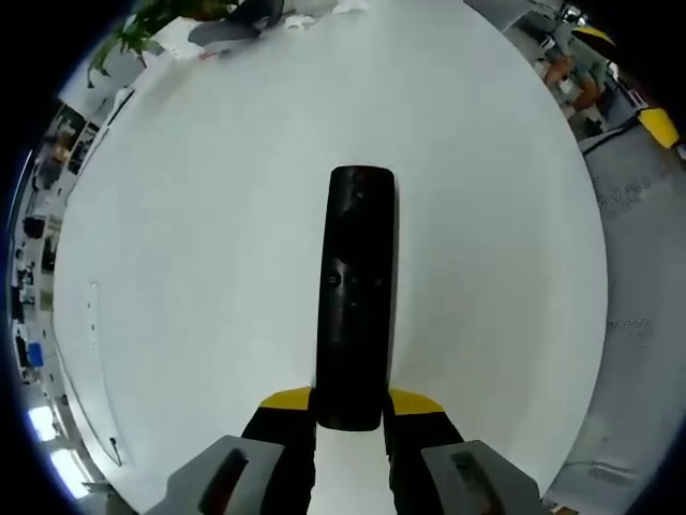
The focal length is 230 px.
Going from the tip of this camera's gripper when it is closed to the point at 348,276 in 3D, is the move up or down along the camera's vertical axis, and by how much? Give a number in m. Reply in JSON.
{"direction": "up", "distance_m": 0.051}

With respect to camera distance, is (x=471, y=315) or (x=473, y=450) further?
(x=471, y=315)

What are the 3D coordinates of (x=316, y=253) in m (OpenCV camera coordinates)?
(-0.023, -0.013, 0.129)

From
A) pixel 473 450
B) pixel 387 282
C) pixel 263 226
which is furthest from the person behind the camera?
pixel 263 226

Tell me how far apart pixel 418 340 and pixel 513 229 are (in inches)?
3.93

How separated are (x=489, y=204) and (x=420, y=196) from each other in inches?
1.94

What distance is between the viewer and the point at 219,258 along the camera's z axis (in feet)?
0.434

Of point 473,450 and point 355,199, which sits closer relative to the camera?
point 473,450

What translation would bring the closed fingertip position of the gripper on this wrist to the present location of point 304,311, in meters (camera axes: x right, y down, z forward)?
(-0.027, -0.030, 0.002)

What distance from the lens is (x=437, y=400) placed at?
118mm

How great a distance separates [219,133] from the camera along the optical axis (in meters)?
0.143

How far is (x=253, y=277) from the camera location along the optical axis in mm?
130

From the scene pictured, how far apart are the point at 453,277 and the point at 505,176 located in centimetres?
9.1

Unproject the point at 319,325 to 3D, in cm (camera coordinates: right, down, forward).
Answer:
(-1.8, 2.5, 11.2)

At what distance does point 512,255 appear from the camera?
12.3 centimetres

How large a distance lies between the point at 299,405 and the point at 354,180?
0.370 ft

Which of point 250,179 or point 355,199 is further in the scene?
point 250,179

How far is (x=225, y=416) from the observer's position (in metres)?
0.122

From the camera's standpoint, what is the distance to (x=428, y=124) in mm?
134

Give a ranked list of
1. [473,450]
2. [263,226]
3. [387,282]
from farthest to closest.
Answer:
[263,226]
[387,282]
[473,450]

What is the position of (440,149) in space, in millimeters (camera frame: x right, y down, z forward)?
(59, -88, 132)

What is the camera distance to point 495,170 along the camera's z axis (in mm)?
129

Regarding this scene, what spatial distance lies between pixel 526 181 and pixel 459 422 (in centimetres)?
18.2

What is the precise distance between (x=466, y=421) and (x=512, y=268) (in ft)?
0.347

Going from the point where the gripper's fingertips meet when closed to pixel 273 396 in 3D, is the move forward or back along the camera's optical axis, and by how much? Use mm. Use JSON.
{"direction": "back", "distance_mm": 36}

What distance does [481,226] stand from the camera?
4.96 inches

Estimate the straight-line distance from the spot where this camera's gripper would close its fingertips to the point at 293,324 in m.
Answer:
0.041
